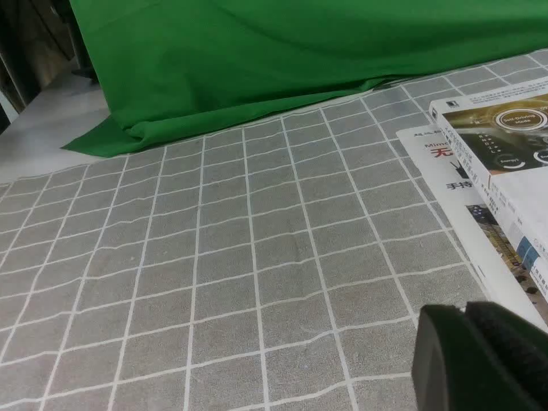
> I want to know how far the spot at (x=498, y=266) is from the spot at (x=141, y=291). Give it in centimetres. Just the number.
24.6
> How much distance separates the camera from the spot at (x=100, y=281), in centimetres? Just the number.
40.1
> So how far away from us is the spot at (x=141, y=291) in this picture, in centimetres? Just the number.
38.0
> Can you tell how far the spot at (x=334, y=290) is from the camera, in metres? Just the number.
0.337
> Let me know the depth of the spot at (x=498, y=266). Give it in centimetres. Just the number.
32.3
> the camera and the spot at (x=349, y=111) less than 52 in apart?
yes
